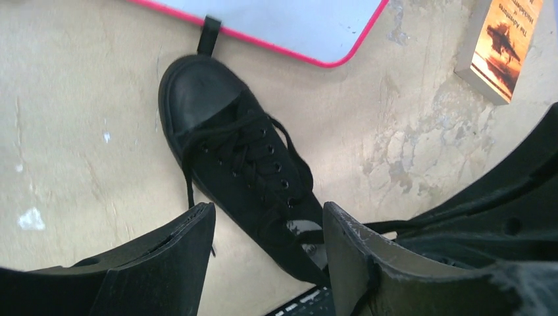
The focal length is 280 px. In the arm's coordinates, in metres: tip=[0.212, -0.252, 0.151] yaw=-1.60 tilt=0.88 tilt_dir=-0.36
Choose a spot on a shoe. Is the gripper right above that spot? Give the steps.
Shoe: at (247, 170)
Going straight down, the gripper lands at: (227, 187)
Gap right in the image: about 0.014 m
Gap up in the image: about 0.015 m
Image right, in the arm's axes = (cos(yaw), sin(yaw)) = (cos(-1.60), sin(-1.60)) = (-0.029, -1.000)
Image up, in the arm's axes = (-sin(yaw), cos(yaw)) = (1.000, -0.029)
Move = gap right * image right + gap up * image up = 0.014 * (-0.029, -1.000) + 0.015 * (1.000, -0.029) = (0.015, -0.014) m
Target = tip + move = (0.212, -0.252) + (0.015, -0.014) = (0.227, -0.266) m
Distance to move = sqrt(0.015^2 + (-0.014)^2) = 0.021 m
Lined up (within 0.02 m)? 0.021 >= 0.02, so no
